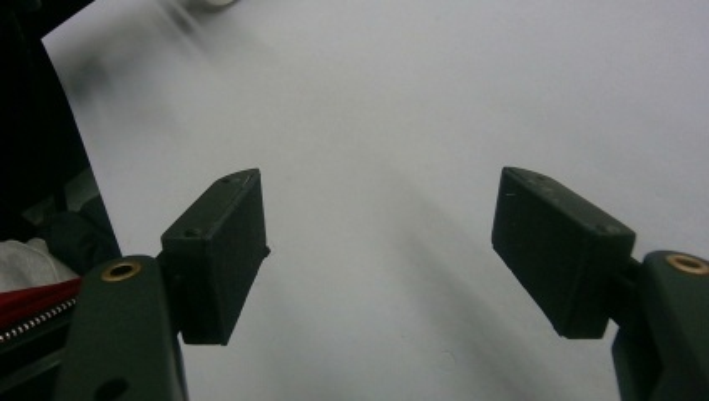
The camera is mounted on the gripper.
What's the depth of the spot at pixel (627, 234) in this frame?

Around 7.0 centimeters.

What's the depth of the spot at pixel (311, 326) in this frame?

Around 15.5 centimeters.

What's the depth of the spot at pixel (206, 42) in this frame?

Around 31.9 centimeters.

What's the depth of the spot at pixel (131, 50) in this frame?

Around 35.8 centimeters.

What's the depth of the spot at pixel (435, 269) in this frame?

Around 15.1 centimeters.

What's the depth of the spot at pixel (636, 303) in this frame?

Around 6.9 centimeters.

